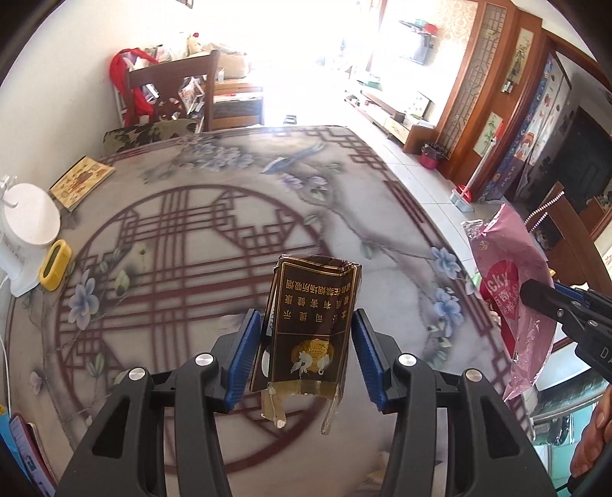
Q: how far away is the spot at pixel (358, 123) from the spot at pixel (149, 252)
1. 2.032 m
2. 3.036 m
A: 2
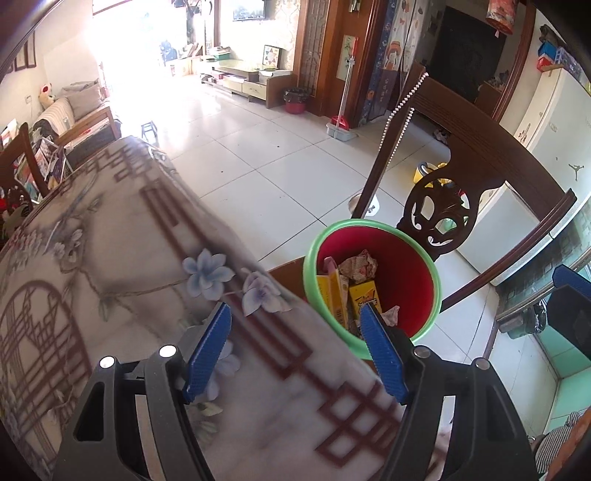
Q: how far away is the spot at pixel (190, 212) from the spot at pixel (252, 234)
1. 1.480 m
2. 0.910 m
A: 2
